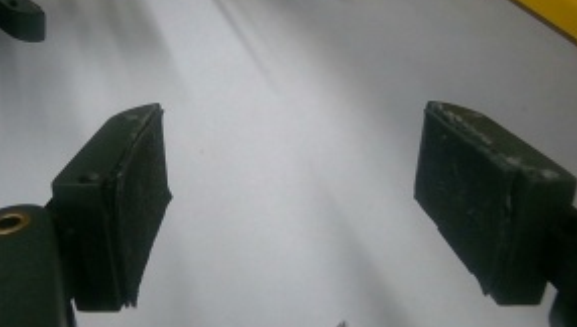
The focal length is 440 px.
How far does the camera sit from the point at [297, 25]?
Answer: Estimated at 240 millimeters.
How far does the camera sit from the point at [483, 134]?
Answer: Estimated at 88 millimeters.
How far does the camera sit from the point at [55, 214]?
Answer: Estimated at 72 millimeters.
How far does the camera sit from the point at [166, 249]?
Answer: Estimated at 184 millimeters.
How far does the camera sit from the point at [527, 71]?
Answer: Estimated at 194 millimeters.
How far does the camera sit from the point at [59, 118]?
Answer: Estimated at 240 millimeters.
